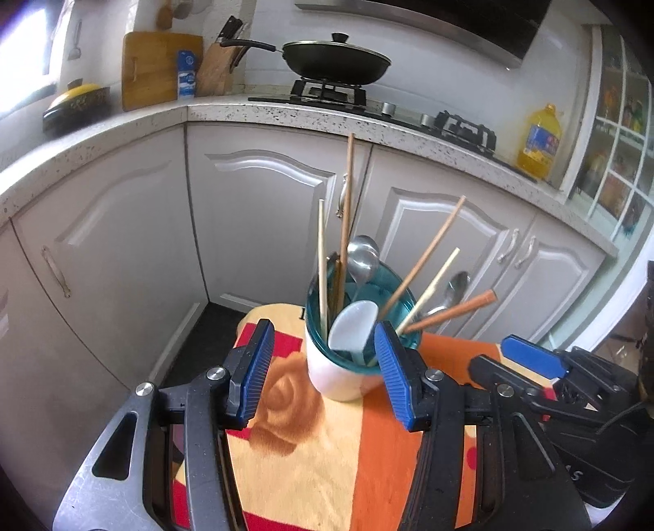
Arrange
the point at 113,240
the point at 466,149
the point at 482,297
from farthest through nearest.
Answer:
the point at 466,149 > the point at 113,240 > the point at 482,297

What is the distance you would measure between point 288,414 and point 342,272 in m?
0.179

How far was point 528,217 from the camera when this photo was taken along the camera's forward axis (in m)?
0.459

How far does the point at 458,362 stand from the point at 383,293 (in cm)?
20.3

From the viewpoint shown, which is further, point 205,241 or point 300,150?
point 205,241

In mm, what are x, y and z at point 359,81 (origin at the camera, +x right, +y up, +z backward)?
(103, 528, -569)

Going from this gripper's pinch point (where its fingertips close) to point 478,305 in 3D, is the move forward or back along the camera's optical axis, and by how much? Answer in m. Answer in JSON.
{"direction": "forward", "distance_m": 0.043}

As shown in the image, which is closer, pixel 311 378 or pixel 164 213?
pixel 311 378

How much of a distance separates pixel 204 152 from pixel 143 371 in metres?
0.609

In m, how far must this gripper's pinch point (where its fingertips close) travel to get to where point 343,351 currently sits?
0.103

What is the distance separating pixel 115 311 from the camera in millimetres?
406

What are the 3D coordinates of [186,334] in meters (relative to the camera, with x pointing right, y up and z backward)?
(-0.471, -0.231, -0.751)

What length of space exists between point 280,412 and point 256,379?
21.7 cm

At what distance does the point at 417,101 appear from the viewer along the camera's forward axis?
0.793 meters

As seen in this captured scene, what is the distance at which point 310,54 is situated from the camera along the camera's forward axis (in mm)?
472

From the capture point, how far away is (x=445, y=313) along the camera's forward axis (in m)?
0.200

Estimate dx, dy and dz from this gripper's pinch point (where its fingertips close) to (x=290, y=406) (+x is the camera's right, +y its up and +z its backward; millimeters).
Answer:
(-39, -132, -136)

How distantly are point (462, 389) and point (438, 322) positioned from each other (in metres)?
0.153

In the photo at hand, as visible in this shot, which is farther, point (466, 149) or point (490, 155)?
point (490, 155)

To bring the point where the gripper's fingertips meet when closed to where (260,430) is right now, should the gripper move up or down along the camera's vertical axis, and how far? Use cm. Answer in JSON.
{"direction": "down", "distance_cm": 15.0}

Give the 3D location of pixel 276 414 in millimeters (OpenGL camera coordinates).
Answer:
(-55, -173, -255)

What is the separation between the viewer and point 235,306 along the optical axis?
873 mm

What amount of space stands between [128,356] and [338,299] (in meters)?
0.566

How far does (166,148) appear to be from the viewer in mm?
448

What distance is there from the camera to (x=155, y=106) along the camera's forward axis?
0.482 metres

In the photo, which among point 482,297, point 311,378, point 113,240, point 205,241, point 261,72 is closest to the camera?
point 482,297

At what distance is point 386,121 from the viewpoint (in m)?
0.456
